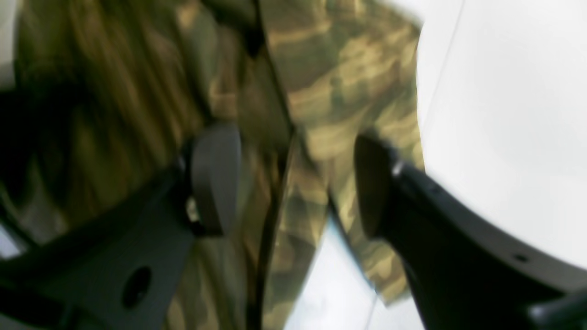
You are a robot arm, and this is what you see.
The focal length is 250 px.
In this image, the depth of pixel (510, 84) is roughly 275 mm.
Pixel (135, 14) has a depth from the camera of 189 mm.
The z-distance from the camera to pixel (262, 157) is 212 mm.
